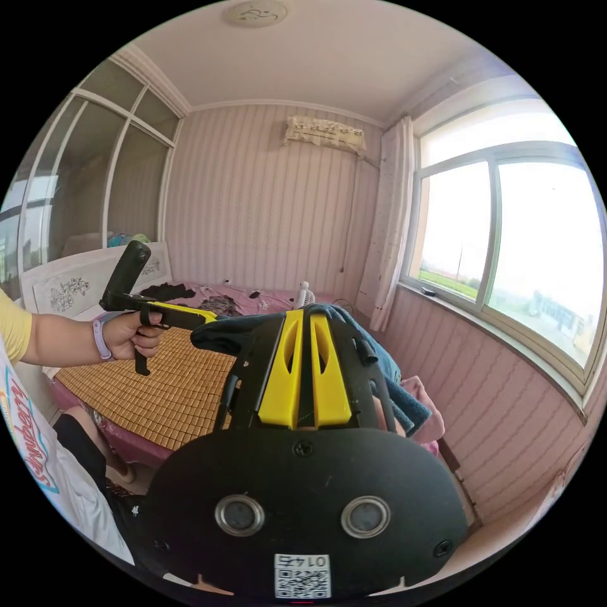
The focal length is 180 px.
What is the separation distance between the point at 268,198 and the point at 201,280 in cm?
134.1

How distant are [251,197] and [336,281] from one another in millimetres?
1492

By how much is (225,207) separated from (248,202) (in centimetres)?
28.6

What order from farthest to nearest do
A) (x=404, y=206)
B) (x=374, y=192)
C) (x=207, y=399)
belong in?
(x=374, y=192) > (x=404, y=206) > (x=207, y=399)

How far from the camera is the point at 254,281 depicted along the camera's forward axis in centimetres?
218.5

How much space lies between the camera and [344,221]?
6.666 ft

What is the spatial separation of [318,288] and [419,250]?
1.34m

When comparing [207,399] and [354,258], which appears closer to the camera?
[207,399]

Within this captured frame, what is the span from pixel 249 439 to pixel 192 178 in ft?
8.70

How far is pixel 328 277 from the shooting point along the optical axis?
2.27m

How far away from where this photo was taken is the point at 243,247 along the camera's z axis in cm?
201.8

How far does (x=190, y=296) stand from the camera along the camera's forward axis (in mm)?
1630

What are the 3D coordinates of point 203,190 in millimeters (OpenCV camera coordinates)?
(-1231, -1453, 1675)

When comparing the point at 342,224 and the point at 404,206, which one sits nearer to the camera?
the point at 404,206

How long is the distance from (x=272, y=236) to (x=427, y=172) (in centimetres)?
204.4

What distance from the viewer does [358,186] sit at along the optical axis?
1861 mm

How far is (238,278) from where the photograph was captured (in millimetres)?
2152

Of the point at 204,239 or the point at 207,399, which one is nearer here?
the point at 207,399

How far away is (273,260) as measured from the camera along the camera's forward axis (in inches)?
83.33

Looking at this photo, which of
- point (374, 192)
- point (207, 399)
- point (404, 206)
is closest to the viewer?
point (207, 399)

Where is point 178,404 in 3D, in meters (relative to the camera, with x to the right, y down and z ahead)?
(-0.545, 0.409, 0.587)

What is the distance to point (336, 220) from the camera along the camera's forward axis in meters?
2.02

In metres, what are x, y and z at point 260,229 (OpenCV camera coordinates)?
(-0.531, -0.953, 1.960)
